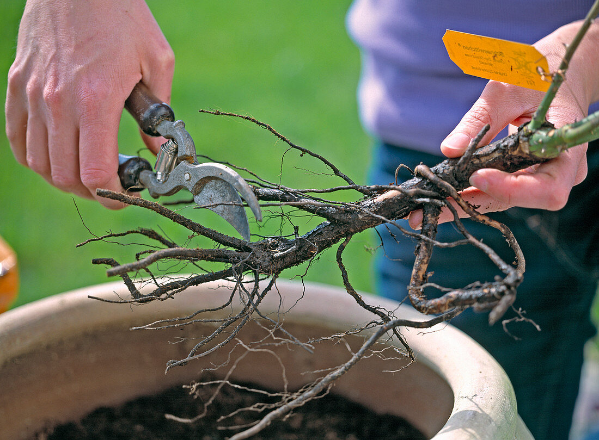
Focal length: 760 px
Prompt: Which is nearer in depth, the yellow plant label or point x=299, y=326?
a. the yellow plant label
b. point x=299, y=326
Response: a

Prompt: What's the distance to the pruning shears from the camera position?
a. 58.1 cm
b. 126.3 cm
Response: a

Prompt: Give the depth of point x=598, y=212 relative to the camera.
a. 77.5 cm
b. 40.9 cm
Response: a

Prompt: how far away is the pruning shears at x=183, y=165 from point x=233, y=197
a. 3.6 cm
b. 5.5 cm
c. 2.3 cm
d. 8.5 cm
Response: b

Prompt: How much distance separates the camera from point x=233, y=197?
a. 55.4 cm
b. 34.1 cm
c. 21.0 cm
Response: a

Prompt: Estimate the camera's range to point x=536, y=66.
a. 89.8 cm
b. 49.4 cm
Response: b

